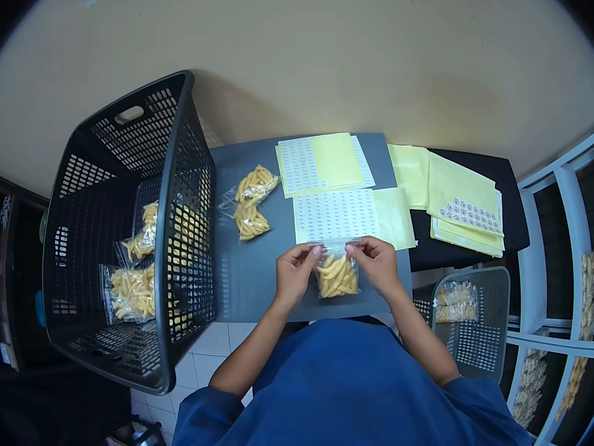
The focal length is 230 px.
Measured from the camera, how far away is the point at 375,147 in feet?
1.943

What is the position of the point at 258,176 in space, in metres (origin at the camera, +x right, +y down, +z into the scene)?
(-0.097, -0.118, 0.570)

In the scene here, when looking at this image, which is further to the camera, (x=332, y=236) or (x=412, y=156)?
(x=412, y=156)

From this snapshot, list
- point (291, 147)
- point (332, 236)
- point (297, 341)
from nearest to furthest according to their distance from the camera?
1. point (297, 341)
2. point (332, 236)
3. point (291, 147)

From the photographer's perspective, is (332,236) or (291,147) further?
(291,147)

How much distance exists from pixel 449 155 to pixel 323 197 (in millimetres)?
518

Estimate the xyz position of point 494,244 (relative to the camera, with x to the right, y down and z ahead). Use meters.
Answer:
(0.665, 0.059, 0.551)

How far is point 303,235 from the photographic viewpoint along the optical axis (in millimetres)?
553

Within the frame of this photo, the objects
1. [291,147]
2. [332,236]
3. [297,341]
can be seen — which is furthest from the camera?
[291,147]

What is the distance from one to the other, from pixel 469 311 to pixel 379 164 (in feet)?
2.629

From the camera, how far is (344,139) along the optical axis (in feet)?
1.984

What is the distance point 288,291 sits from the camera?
386 millimetres

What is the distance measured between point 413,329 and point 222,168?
611 millimetres

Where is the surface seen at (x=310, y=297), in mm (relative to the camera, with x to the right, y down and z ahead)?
(33, 177, 525)

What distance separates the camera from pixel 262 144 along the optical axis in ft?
2.077

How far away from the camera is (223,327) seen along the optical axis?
1264mm

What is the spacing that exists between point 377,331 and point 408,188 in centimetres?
43.4

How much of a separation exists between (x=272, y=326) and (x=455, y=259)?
1.931 ft

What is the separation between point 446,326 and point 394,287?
0.827m

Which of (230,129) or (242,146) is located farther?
(242,146)

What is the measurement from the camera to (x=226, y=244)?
0.560m

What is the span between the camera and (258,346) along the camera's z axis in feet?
1.199

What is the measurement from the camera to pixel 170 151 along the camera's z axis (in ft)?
0.911
